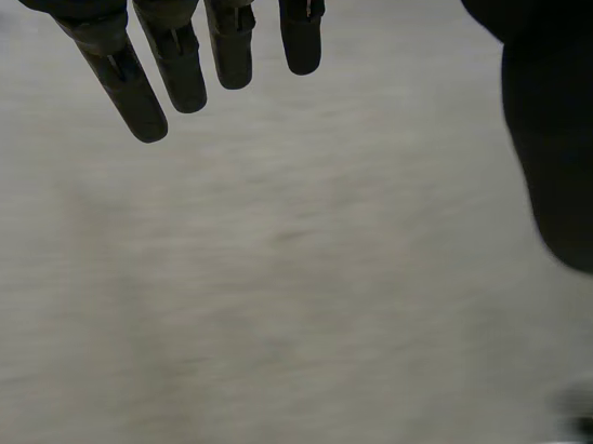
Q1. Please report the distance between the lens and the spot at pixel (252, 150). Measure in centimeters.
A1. 82 cm

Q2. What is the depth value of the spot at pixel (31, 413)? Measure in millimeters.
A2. 515 mm

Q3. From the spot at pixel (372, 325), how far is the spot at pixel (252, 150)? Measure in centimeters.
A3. 40 cm

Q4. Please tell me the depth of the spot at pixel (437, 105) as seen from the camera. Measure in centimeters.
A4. 115 cm

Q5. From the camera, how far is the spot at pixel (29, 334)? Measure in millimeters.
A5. 547 mm

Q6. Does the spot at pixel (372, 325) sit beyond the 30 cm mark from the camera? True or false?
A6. true

